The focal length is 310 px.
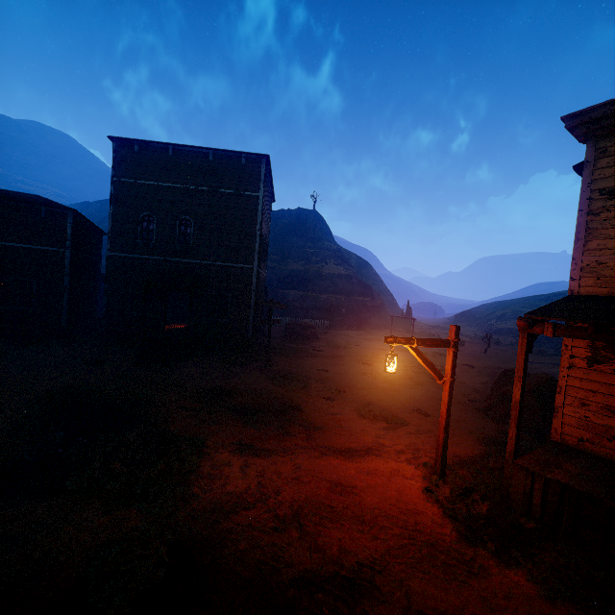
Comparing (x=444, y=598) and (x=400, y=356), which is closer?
(x=444, y=598)

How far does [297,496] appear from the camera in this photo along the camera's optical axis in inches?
227

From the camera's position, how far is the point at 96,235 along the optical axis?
2159 centimetres

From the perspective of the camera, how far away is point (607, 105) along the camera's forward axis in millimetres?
6176

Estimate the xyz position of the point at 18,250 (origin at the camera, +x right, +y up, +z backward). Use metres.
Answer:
(-14.44, 2.86, -15.38)

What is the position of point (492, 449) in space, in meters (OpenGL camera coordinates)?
(4.59, -3.52, -7.63)

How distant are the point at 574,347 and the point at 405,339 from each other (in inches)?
152

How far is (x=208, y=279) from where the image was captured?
17109 millimetres

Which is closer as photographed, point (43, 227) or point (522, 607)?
point (522, 607)

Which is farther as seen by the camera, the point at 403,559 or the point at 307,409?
the point at 307,409

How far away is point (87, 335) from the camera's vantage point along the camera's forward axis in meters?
17.7

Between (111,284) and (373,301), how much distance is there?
99.6 ft

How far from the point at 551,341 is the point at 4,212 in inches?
1753

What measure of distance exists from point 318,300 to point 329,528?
3131 cm

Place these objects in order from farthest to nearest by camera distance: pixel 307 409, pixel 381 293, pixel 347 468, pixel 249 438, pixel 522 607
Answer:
pixel 381 293, pixel 307 409, pixel 249 438, pixel 347 468, pixel 522 607

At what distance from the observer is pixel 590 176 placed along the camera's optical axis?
21.5ft

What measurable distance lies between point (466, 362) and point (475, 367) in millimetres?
1353

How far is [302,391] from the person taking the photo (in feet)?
39.4

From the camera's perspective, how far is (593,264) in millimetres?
6465

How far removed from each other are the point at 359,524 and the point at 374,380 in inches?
383

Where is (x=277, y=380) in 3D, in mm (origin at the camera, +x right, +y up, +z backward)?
(-1278, -3064, -12984)

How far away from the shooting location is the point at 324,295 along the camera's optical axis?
37500 mm

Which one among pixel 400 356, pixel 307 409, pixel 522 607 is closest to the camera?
pixel 522 607
